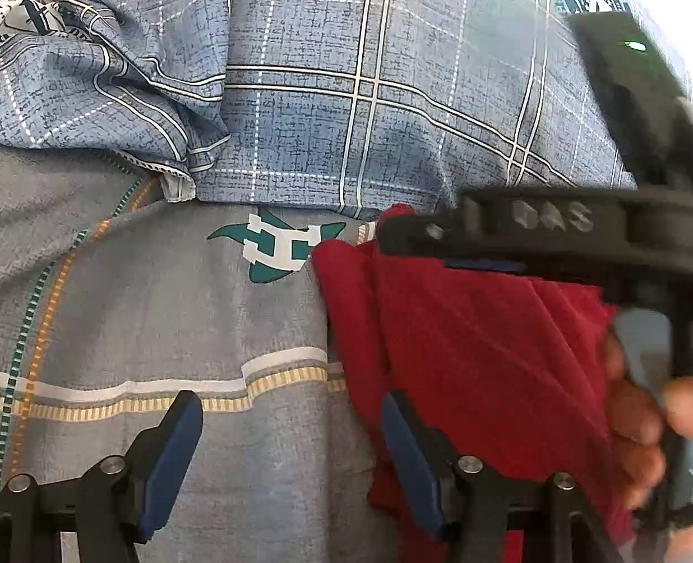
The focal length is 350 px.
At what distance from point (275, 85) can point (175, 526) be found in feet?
0.908

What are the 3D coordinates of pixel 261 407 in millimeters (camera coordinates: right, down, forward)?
(-34, 51, 131)

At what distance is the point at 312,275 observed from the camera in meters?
0.198

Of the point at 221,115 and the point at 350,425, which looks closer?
the point at 350,425

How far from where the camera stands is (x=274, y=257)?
22.9cm

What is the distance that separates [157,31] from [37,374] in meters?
0.232

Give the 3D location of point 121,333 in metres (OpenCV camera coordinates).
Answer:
(-0.116, 0.026, 0.151)

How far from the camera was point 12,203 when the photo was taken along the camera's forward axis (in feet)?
0.331

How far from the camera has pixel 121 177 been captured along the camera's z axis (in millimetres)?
173

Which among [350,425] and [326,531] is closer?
[326,531]

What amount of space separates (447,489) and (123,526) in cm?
7.3

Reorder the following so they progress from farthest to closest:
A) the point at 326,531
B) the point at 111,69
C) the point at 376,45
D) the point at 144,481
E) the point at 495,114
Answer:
the point at 495,114 > the point at 376,45 > the point at 111,69 > the point at 326,531 > the point at 144,481

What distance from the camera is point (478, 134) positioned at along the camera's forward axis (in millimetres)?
256

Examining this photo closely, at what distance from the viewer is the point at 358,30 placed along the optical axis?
21.4cm

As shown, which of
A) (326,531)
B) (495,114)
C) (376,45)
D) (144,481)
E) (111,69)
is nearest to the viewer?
(144,481)

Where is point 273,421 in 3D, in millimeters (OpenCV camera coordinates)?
(-28, 55, 126)

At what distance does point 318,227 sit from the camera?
0.873ft

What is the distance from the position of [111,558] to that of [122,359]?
129 mm

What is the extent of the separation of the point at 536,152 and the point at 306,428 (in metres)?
0.296

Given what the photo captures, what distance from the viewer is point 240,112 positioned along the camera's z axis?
23.5 centimetres

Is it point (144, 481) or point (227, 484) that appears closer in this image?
point (144, 481)

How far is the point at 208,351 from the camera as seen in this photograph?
163mm

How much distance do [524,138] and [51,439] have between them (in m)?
0.386
